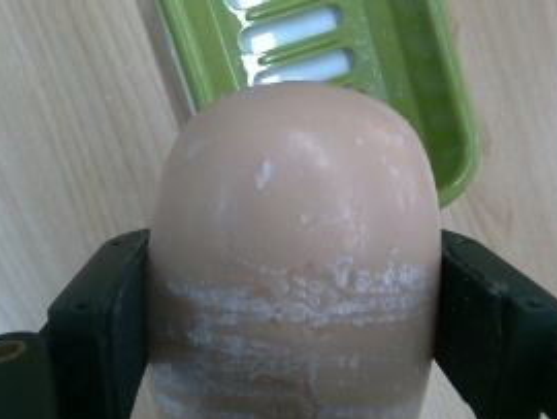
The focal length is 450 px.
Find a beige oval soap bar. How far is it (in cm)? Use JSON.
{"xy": [296, 230], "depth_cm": 7.5}
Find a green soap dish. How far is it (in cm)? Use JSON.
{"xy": [372, 46], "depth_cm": 16.5}
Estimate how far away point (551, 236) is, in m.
0.203
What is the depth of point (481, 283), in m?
0.077
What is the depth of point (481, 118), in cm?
19.4
